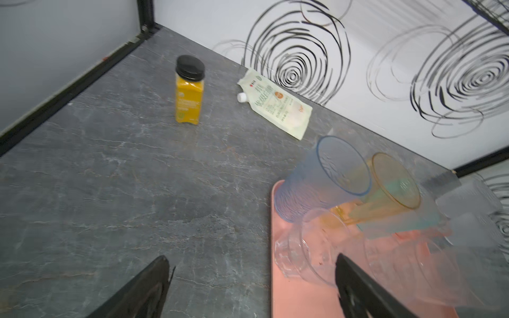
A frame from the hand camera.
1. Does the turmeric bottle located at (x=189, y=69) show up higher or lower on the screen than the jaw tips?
higher
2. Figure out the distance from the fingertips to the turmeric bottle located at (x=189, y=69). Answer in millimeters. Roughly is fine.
265
